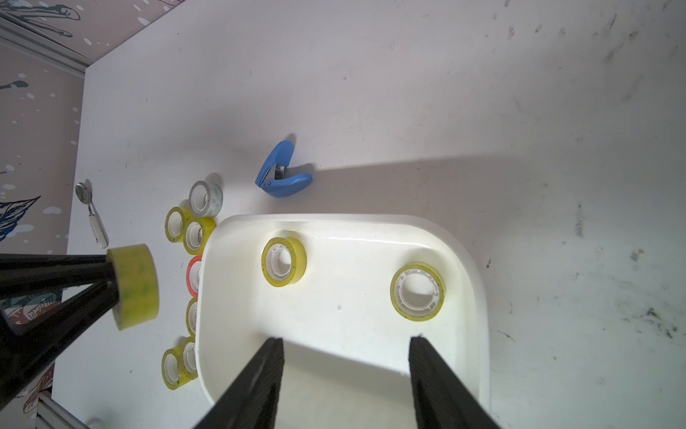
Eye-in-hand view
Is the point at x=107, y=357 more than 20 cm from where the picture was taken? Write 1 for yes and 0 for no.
1

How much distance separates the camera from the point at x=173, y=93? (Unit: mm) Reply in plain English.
Measured from the camera, the point at x=173, y=93 is 402 mm away.

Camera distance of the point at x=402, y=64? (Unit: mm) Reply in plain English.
The distance between the lens and the point at x=402, y=64 is 235 mm.

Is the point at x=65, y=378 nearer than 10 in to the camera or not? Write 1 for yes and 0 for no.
0

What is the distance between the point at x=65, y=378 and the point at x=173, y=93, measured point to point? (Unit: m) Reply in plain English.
The vector from the point at x=65, y=378 to the point at x=173, y=93 has a length of 0.580 m.

